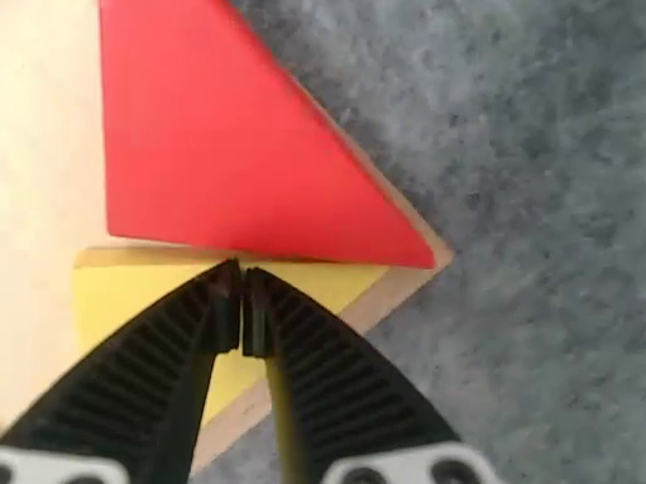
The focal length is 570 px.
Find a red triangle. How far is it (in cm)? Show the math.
Location: (210, 139)
Edges: (106, 208), (276, 64)
Span in pixels = sqrt((276 - 106)**2 + (208 - 64)**2) = 223 px
Physical span ~ 4.4 cm
Distance from the camera = focal length * physical span / span in pixels = 570 * 4.4 / 223 = 11.2 cm
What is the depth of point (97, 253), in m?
0.125
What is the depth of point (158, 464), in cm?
7.8
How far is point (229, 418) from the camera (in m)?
0.138
